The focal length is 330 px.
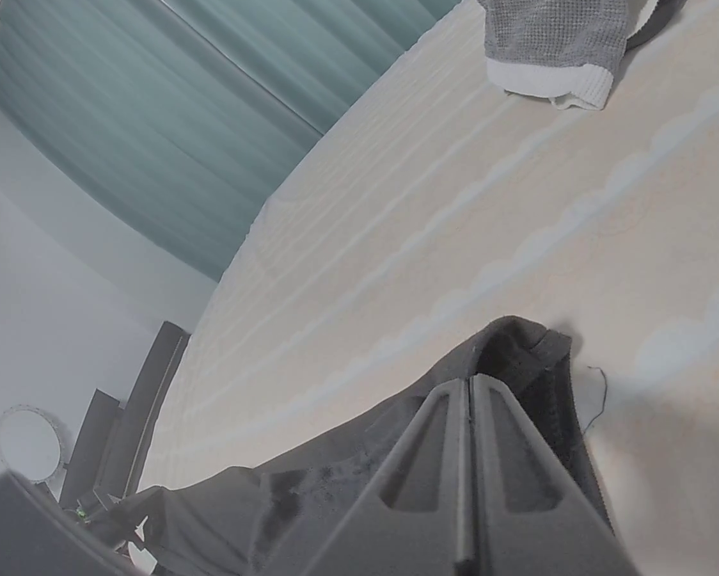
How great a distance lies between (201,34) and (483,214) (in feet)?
5.890

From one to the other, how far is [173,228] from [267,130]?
113.8cm

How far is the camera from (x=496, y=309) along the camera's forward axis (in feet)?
0.485

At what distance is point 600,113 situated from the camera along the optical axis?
0.134 metres

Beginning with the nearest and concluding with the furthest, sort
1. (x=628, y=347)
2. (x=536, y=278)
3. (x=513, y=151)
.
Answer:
(x=628, y=347), (x=536, y=278), (x=513, y=151)

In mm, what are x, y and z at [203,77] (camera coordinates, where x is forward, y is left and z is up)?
(1461, 856, 989)

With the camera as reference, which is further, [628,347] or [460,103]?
[460,103]

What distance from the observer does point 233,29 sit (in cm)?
126.0

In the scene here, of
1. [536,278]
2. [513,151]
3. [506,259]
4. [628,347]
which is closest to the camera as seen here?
[628,347]

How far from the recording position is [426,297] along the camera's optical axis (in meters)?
0.199

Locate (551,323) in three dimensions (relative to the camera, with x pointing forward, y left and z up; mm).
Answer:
(119, -75, -17)

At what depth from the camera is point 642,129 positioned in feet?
0.350

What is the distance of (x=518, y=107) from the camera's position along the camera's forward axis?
207 millimetres

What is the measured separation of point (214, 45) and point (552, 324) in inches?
72.49

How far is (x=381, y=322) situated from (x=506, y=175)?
128mm

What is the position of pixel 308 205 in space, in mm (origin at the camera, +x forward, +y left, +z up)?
(661, 106, 158)

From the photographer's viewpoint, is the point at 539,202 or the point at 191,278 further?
the point at 191,278

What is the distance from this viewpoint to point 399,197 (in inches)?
12.06

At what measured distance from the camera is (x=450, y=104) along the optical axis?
328mm

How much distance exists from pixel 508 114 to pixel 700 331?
212mm

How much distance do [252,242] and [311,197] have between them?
504 mm

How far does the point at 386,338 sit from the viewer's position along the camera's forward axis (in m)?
0.216

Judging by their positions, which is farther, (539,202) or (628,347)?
(539,202)
